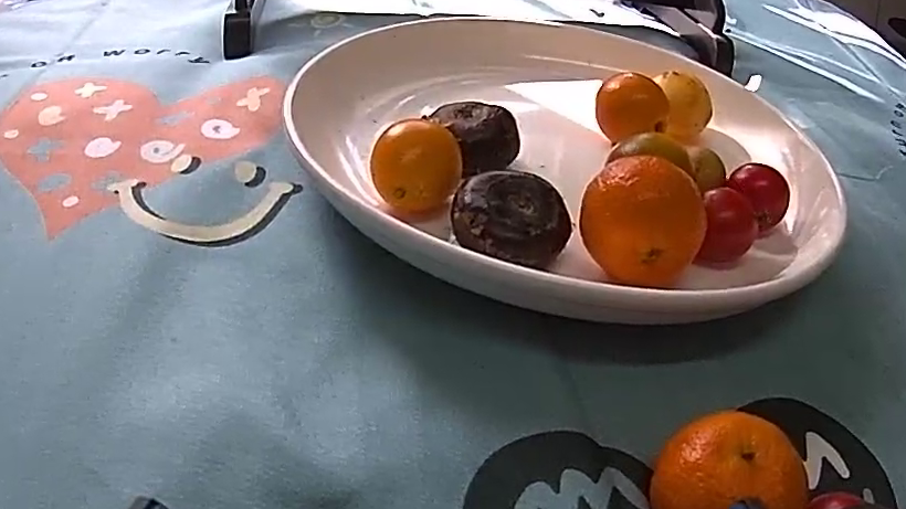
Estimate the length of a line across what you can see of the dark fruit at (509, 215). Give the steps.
Real size: about 4.4 cm
Edges: (452, 202), (571, 229)
Apparent size = sqrt((571 - 452)^2 + (229 - 202)^2) = 122 px
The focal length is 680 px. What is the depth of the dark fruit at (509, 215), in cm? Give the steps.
Depth = focal length * real size / apparent size = 680 * 4.4 / 122 = 24.5 cm
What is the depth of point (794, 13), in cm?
57.9
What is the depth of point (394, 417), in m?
0.198
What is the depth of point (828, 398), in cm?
21.9
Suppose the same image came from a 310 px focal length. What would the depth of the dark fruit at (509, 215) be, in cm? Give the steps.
Depth = focal length * real size / apparent size = 310 * 4.4 / 122 = 11.2 cm
